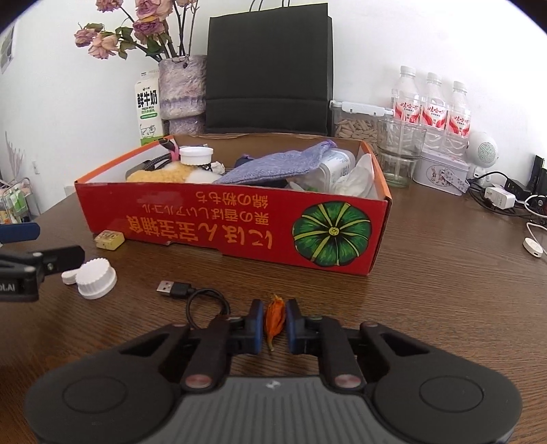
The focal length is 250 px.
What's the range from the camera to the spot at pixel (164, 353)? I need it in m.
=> about 0.065 metres
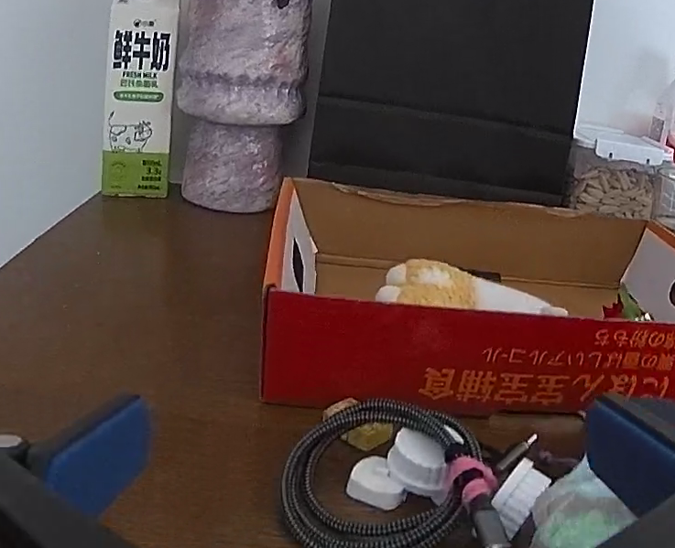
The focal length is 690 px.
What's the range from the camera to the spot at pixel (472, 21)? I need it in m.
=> about 0.610 metres
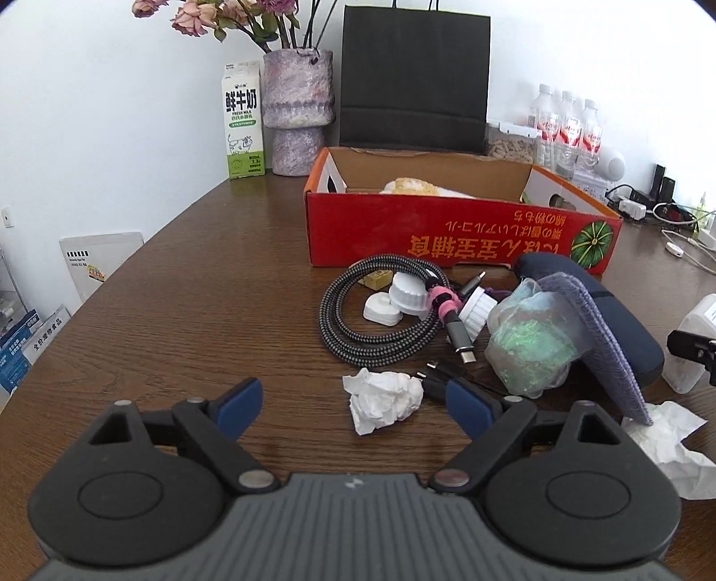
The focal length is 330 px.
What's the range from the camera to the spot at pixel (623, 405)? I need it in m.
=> about 0.134 metres
